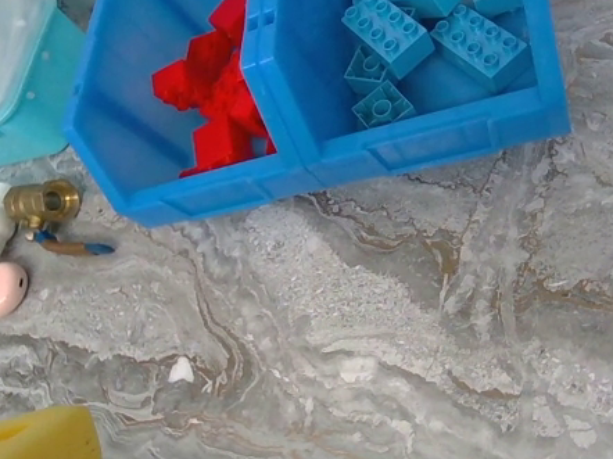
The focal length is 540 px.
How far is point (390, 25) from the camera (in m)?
0.36
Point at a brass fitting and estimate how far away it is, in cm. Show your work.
Pixel: (36, 205)
Edges: (6, 211), (79, 199)
Size in pixels = sqrt((79 - 6)**2 + (211 - 199)**2) = 74 px
Actual size ~ 6.3 cm
Distance = focal length * actual size / size in pixels = 540 * 6.3 / 74 = 46.0 cm
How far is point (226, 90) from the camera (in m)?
0.44
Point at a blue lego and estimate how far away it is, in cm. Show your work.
Pixel: (476, 46)
Edges: (443, 20), (519, 76)
Size in pixels = sqrt((519 - 443)**2 + (76 - 20)**2) = 94 px
Actual size ~ 6.5 cm
Distance = focal length * actual size / size in pixels = 540 * 6.5 / 94 = 37.3 cm
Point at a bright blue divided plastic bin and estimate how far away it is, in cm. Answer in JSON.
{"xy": [297, 53], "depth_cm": 32.0}
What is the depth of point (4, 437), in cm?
7.8
